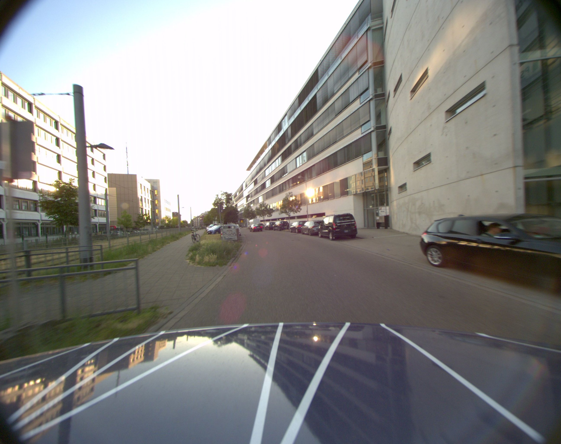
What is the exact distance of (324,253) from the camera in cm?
974

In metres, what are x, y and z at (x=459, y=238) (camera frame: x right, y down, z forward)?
(4.92, 0.39, 5.45)

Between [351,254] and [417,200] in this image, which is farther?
[417,200]

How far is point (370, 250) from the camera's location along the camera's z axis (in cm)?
952

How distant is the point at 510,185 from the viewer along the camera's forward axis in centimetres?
661

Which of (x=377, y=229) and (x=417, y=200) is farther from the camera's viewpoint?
(x=377, y=229)

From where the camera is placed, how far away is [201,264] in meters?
8.16

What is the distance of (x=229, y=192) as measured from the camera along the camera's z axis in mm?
28538

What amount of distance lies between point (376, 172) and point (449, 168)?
34.7 ft

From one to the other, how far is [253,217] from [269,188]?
10575mm

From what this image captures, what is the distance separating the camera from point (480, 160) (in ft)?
25.1

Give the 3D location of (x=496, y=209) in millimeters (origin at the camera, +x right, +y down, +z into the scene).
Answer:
(7734, -545, 7076)

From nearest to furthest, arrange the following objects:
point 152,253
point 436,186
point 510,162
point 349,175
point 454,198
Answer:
point 510,162 → point 454,198 → point 436,186 → point 152,253 → point 349,175

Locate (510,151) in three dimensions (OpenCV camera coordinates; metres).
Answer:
(7.62, -2.41, 6.56)

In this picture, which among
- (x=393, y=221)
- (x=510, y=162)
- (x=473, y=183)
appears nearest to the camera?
(x=510, y=162)

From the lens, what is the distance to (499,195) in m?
6.95

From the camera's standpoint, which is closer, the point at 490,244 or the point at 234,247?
the point at 490,244

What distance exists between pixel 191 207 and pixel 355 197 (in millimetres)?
43416

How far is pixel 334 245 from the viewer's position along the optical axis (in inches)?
487

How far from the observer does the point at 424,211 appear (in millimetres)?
11578

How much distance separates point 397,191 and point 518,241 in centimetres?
1411

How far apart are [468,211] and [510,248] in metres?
5.99

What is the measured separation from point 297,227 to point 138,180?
73.8m
